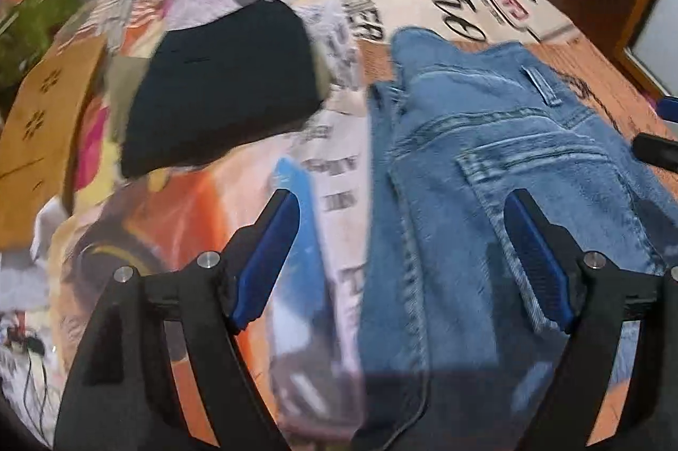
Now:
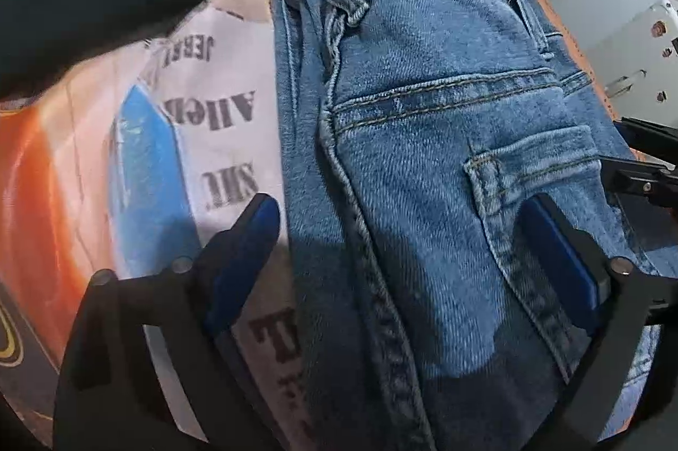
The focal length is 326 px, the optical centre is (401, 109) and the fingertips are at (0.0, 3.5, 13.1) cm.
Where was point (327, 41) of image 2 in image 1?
[391, 119]
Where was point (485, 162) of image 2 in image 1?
[469, 154]
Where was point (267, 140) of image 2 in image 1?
[364, 178]
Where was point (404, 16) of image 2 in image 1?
[423, 96]
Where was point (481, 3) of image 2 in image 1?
[474, 80]
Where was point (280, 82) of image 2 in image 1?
[371, 147]
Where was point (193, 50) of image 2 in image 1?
[319, 134]
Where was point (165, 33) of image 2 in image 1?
[299, 127]
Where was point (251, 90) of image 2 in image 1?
[355, 154]
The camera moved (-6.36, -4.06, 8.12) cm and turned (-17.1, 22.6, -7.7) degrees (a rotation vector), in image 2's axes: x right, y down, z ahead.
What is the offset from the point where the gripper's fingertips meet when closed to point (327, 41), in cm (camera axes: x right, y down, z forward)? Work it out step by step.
Same point in image 1: (391, 119)
Lens distortion: small
With the camera's turn undone = (391, 119) rotated by (17.1, -22.6, 7.7) degrees = (255, 3)
Parallax in x = 255 - 327 = -72 px
Pixels from centre = 255 - 401 = -146 px
Depth = (focal length × move right - pixels from centre × move ahead) / parallax = (326 × (-6.36) - (-146) × 8.12) / (-72) = (-2073.36 - (-1185.52)) / (-72) = -887.84 / (-72) = 12.3 cm
Right of the camera = (x - centre x) × depth / focal length = (327 - 401) × 12.3 / 326 = -2.8 cm
Down from the camera = (y - centre y) × depth / focal length = (41 - 109) × 12.3 / 326 = -2.6 cm
From the fingertips = (right, down, depth) - fingertips = (-2.8, -2.6, 12.3) - (0.0, 3.5, 13.1) = (-2.8, -6.1, -0.8) cm
Between the fingers? no
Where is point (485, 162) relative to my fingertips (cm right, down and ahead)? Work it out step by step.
Same point in image 1: (469, 154)
Lens distortion: small
With the camera's turn undone = (469, 154) rotated by (17.1, -22.6, 7.7) degrees = (338, 55)
Parallax in x = 338 - 485 = -147 px
Pixels from centre = 338 - 401 = -63 px
Depth = (focal length × move right - pixels from centre × move ahead) / parallax = (326 × (-6.36) - (-63) × 8.12) / (-147) = (-2073.36 - (-511.56)) / (-147) = -1561.8 / (-147) = 10.6 cm
Right of the camera = (x - centre x) × depth / focal length = (485 - 401) × 10.6 / 326 = 2.7 cm
Down from the camera = (y - centre y) × depth / focal length = (162 - 109) × 10.6 / 326 = 1.7 cm
From the fingertips = (right, down, depth) - fingertips = (2.7, 1.7, 10.6) - (0.0, 3.5, 13.1) = (2.7, -1.8, -2.5) cm
Between the fingers? no
